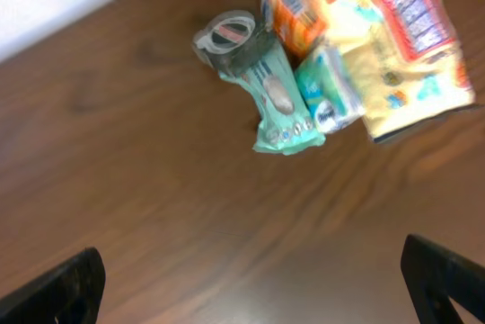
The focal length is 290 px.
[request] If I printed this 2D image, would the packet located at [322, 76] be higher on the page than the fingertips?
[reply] yes
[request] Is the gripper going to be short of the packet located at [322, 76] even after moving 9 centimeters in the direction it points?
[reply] yes
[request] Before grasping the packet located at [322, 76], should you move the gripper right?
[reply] yes
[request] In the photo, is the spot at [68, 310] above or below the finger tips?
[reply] below
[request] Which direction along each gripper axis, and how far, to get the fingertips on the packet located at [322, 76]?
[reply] right: 6.8 centimeters / up: 3.1 centimeters / forward: 19.8 centimeters
